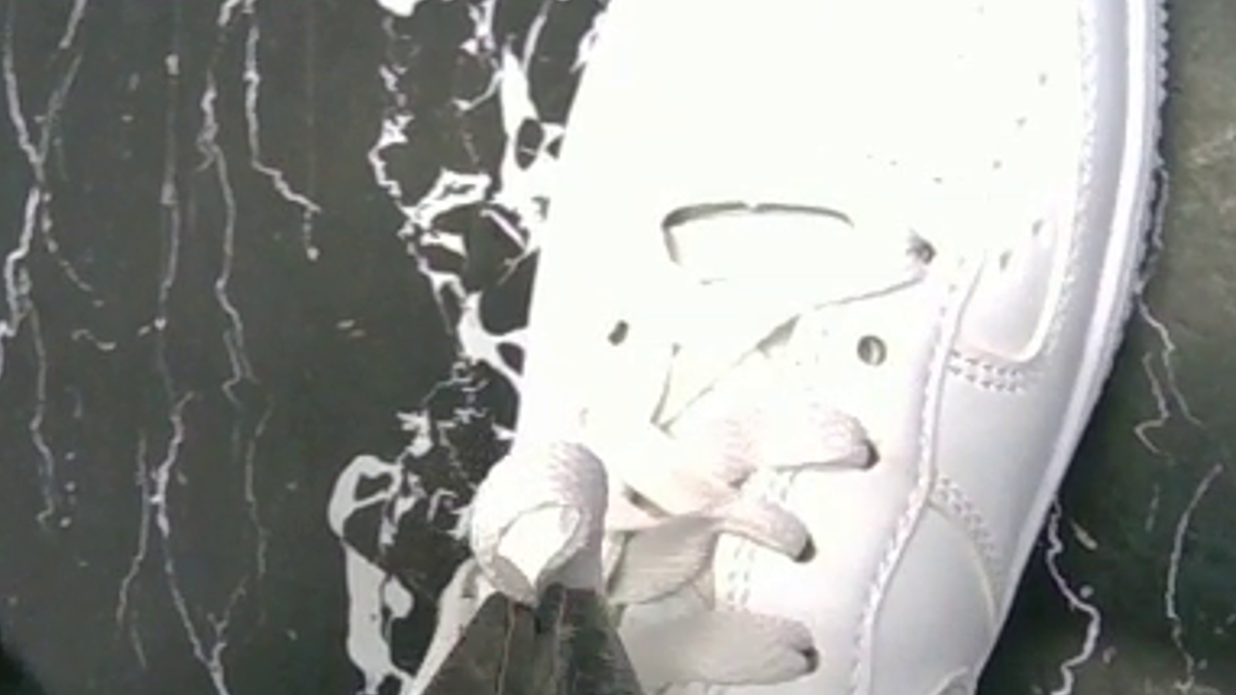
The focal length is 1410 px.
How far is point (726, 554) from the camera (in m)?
0.169
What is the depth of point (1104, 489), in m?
0.233
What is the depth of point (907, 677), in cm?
17.4
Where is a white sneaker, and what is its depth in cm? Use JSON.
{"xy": [842, 234], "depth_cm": 17.9}
